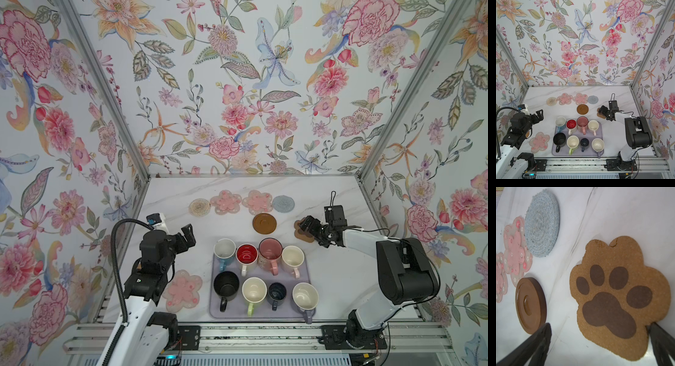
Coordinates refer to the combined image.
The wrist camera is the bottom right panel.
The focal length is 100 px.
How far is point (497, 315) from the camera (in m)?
0.351
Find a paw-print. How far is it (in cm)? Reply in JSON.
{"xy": [619, 298], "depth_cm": 10.5}
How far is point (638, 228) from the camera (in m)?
0.099
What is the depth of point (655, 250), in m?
0.092
